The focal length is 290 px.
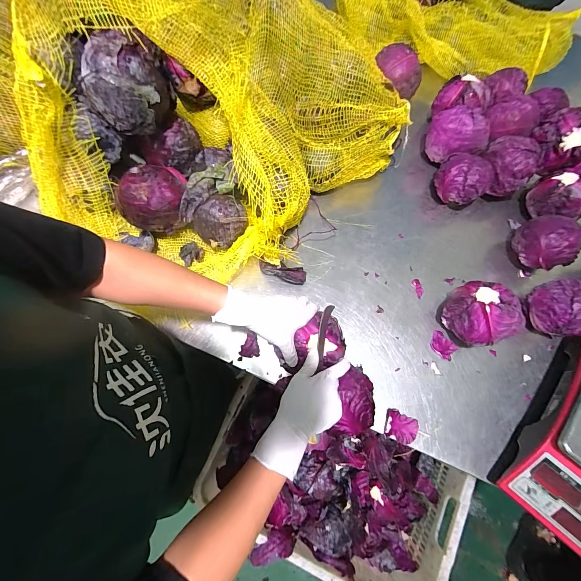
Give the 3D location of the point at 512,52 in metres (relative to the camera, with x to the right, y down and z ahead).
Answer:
(0.547, -0.587, 0.709)

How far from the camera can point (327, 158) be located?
0.59 meters

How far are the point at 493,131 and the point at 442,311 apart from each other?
1.455ft

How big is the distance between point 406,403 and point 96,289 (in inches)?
20.11

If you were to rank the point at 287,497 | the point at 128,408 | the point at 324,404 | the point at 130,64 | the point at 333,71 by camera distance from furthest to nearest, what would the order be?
the point at 287,497 → the point at 333,71 → the point at 130,64 → the point at 324,404 → the point at 128,408

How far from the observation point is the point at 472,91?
650 millimetres

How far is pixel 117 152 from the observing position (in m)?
0.54

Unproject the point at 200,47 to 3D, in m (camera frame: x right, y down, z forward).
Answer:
(-0.160, -0.433, 0.513)

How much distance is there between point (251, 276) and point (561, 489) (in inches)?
23.43

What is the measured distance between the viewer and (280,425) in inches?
14.97

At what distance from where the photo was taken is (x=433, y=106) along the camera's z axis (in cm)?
70.7

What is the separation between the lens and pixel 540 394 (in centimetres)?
51.4

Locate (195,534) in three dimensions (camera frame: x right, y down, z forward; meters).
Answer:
(-0.103, 0.263, 0.311)

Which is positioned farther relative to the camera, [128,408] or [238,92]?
[238,92]

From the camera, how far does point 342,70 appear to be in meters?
0.56

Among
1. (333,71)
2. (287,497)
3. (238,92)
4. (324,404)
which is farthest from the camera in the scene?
(287,497)

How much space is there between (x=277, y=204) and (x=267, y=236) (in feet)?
0.20

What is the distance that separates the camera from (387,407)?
51.0 centimetres

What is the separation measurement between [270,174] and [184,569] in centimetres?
52.4

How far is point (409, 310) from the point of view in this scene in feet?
1.89

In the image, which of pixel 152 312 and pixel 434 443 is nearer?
pixel 434 443

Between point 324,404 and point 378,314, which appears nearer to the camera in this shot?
point 324,404

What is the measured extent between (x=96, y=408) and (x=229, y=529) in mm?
194
